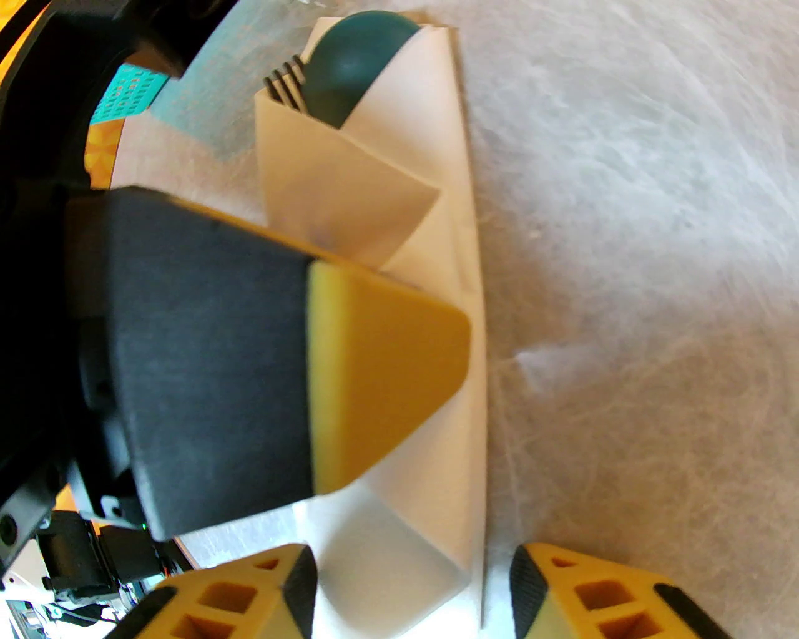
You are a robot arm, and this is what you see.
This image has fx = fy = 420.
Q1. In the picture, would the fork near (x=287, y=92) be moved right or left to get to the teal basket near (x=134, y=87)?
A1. Left.

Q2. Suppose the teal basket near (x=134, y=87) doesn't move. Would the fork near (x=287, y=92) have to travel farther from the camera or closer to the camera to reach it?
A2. Farther.

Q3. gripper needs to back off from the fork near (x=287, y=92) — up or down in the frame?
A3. Down.

